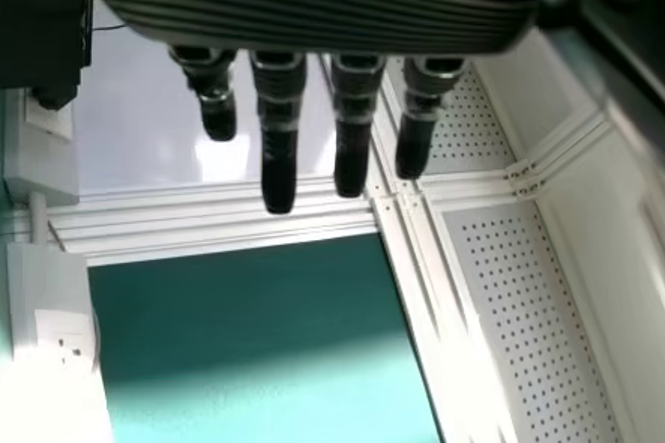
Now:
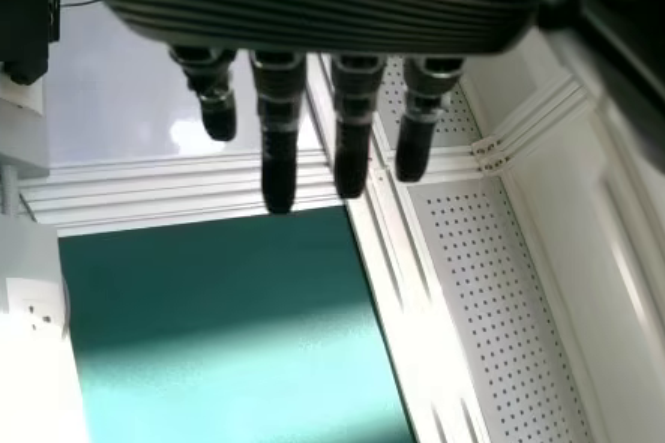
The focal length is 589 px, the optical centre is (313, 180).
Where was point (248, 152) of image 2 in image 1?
hidden
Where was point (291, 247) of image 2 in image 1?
[326, 276]
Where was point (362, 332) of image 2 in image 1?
[397, 363]
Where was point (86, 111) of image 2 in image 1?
[115, 137]
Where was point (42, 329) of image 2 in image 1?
[72, 363]
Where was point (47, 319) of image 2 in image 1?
[77, 352]
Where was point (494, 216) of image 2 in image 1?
[530, 242]
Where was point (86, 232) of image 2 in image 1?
[116, 261]
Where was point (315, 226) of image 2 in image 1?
[349, 253]
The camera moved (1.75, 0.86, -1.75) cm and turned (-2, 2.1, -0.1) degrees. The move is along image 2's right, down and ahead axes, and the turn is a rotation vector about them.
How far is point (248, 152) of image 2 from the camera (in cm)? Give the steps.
In image 1: hidden, so can't triangulate
Estimated depth ~ 79.4 cm
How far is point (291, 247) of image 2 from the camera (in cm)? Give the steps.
In image 1: (326, 276)
Lens distortion: small
Corrected for the turn = (326, 276) rotated by (2, -2.1, 0.1) degrees = (304, 255)
Disparity in x = 304 - 291 = 13 px
Pixels from centre = 304 - 313 = -9 px
Depth = (focal length * move right - pixels from centre * move ahead) / disparity = (589 * 1.75 - (-9) * (-1.75)) / 13 = (1030.75 - 15.75) / 13 = 1015 / 13 = 78.1 cm
